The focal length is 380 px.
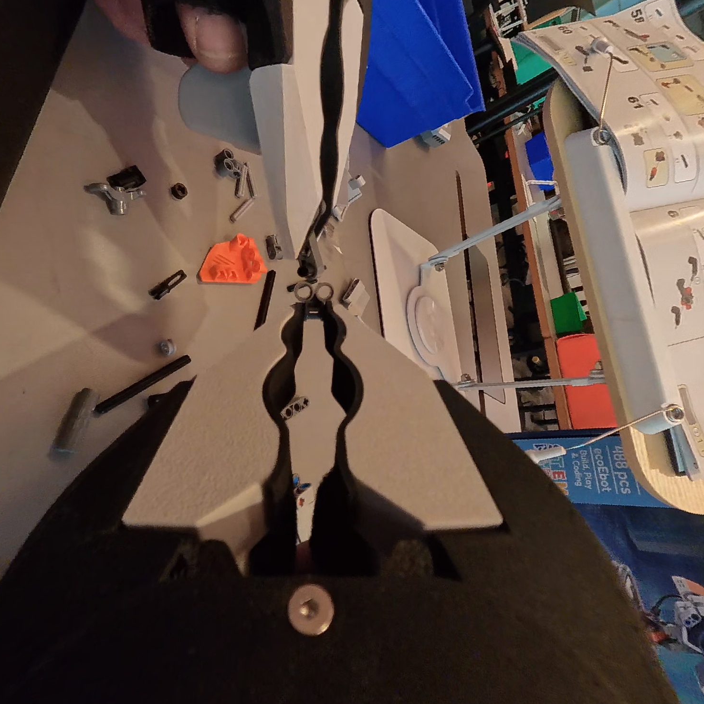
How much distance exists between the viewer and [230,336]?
0.686 feet

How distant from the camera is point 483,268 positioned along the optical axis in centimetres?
65.8

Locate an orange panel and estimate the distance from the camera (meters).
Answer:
(232, 268), 0.210 meters

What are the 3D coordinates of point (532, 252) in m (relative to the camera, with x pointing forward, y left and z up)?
(1.838, -0.814, 0.460)

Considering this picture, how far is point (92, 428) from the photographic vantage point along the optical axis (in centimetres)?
14.5

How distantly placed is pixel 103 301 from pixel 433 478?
154 mm

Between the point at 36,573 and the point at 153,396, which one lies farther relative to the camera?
the point at 153,396

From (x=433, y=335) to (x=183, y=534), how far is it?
0.37 metres

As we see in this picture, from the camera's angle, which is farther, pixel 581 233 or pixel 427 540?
pixel 581 233

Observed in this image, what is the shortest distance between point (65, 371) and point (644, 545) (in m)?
0.42

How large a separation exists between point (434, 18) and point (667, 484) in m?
0.48

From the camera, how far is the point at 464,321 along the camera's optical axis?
0.53m

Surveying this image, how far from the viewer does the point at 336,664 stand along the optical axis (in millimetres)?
46

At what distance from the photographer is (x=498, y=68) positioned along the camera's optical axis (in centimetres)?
234.9

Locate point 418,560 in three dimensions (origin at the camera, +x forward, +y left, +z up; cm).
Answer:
(6.0, -1.0, -3.1)

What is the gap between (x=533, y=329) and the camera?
195.3cm

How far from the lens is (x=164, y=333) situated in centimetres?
17.7

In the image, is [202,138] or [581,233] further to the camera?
[581,233]

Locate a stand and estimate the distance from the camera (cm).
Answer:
(632, 287), 27.2 cm
